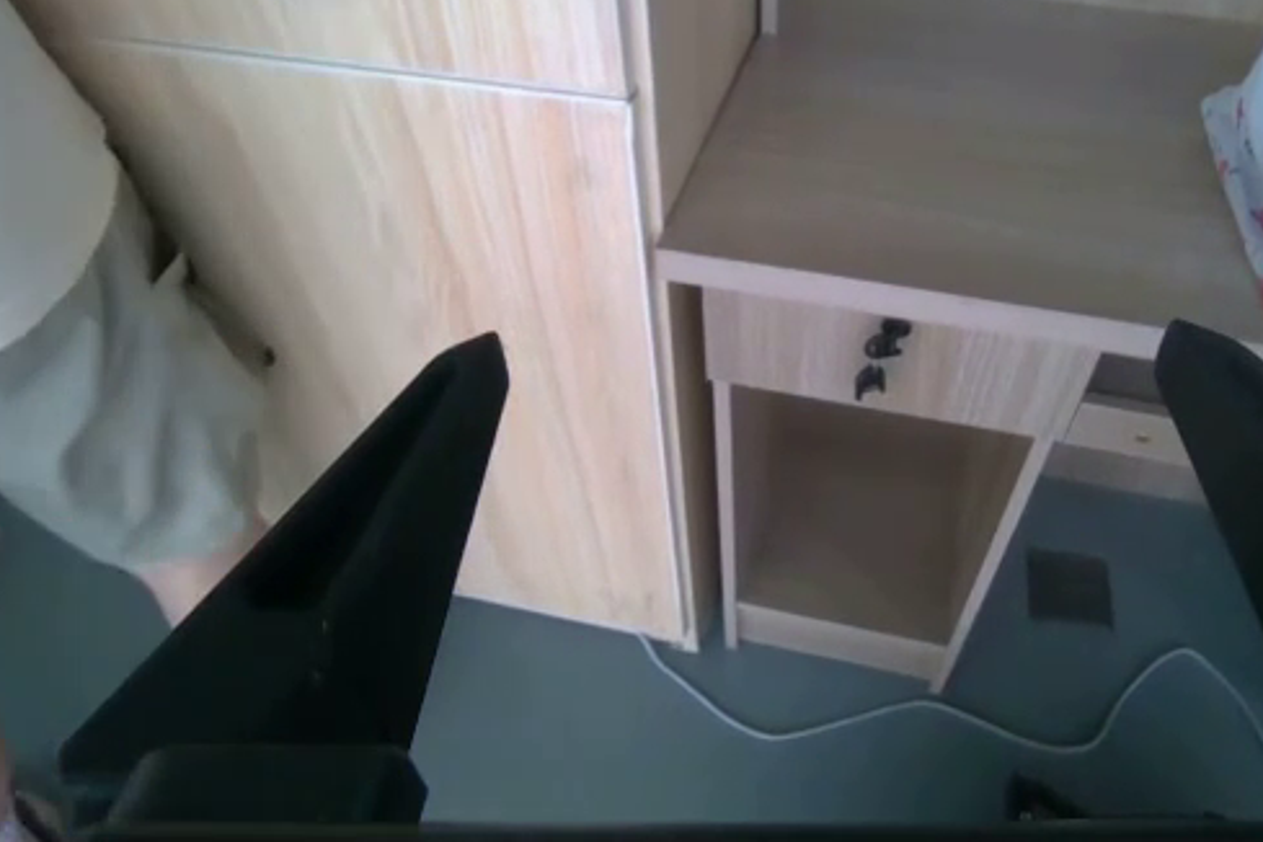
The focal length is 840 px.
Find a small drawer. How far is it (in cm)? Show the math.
Position in the image: (969, 378)
Opposite edges: (706, 336), (1079, 395)
Apparent span = sqrt((1079 - 706)^2 + (395 - 336)^2) = 378 px
True span: about 28.3 cm
Distance = focal length * true span / apparent span = 840 * 28.3 / 378 = 62.9 cm
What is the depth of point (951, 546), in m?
1.081
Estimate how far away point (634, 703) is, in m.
1.059
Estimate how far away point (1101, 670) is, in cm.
108.2
